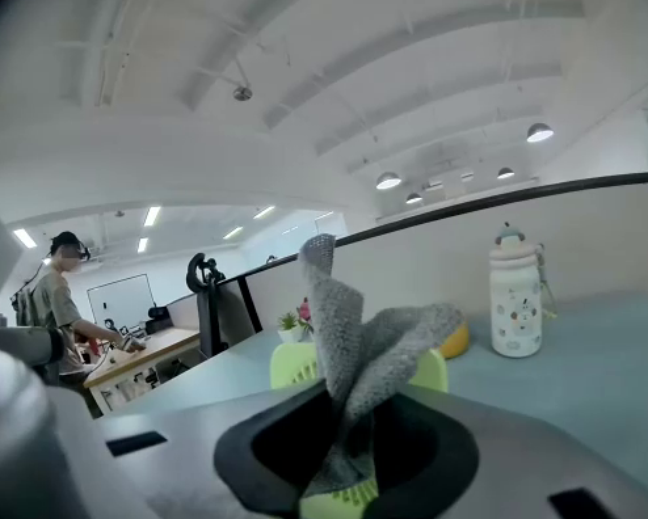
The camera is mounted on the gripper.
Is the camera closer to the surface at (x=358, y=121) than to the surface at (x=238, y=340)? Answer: nope
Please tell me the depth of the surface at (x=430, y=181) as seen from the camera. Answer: 5.16 m
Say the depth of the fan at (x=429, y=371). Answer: 0.09 m
